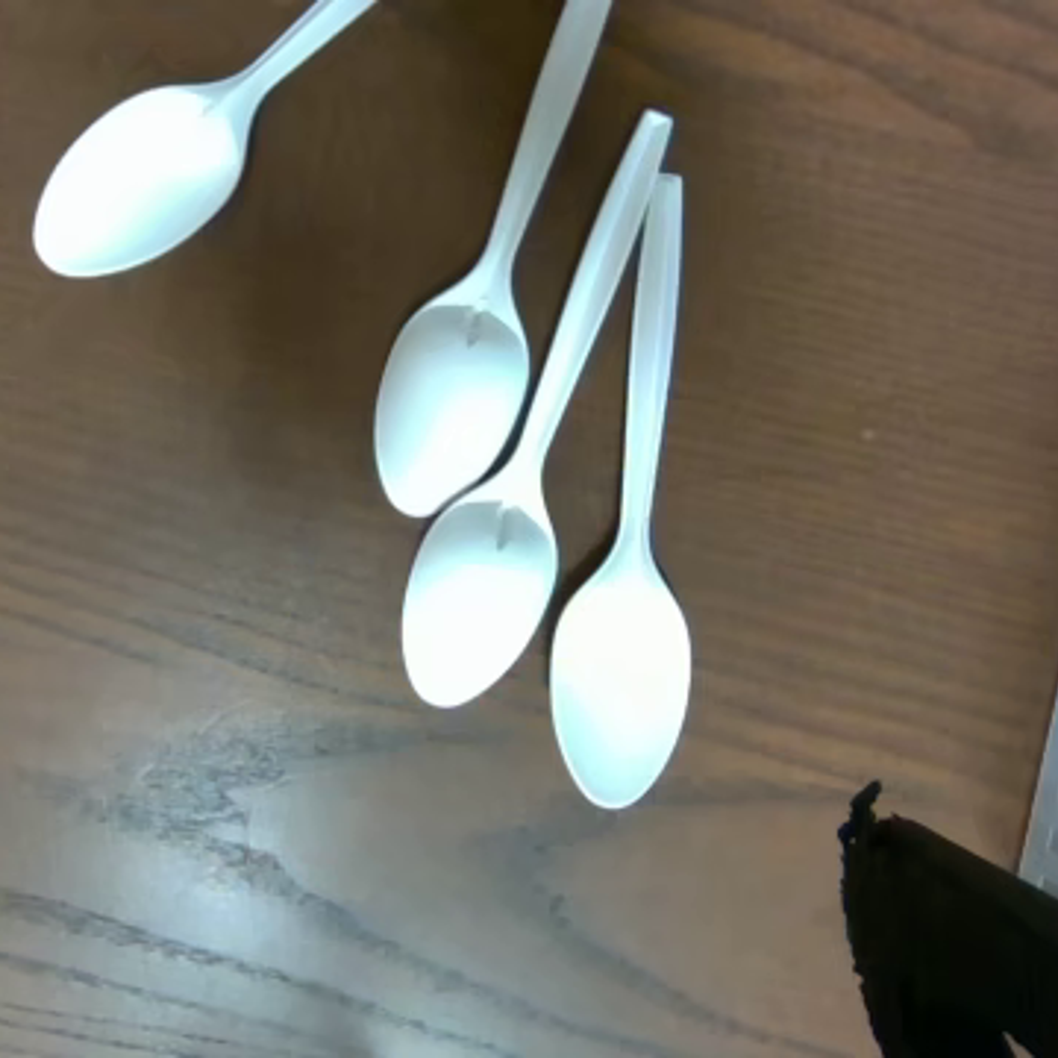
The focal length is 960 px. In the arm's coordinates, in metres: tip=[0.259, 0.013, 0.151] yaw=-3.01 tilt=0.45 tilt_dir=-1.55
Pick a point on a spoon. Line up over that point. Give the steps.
Spoon: at (145, 174)
Spot straight below the gripper: (354, 648)
Gap right in the image ≈ -0.054 m
Gap up in the image ≈ 0.122 m
Image right, in the arm's axes = (cos(yaw), sin(yaw)) = (cos(-3.01), sin(-3.01)) = (-0.991, -0.131)
Image up, in the arm's axes = (-sin(yaw), cos(yaw)) = (0.131, -0.991)
Move = gap right * image right + gap up * image up = -0.054 * (-0.991, -0.131) + 0.122 * (0.131, -0.991) = (0.069, -0.114) m
Goal = tip + move = (0.259, 0.013) + (0.069, -0.114) = (0.328, -0.101) m
Distance to move = sqrt(0.069^2 + (-0.114)^2) = 0.133 m
Lined up before the move (within 0.02 m)? 0.133 >= 0.02, so no
